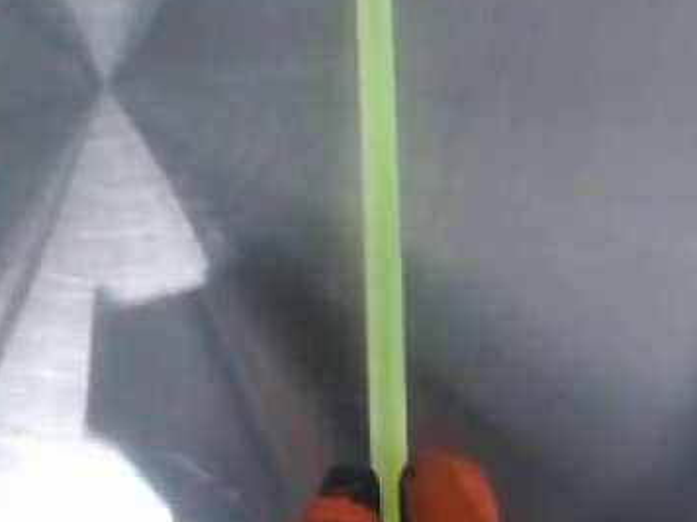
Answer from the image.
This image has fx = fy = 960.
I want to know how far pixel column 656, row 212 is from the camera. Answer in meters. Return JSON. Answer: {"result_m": 0.145}
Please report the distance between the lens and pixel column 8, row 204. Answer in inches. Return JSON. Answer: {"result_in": 5.9}
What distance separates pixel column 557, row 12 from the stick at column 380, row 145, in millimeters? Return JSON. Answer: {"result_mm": 34}
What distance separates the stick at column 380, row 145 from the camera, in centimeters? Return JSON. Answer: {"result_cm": 14.8}
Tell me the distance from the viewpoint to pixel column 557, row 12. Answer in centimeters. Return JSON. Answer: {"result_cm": 14.7}
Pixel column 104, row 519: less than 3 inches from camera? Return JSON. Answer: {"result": false}
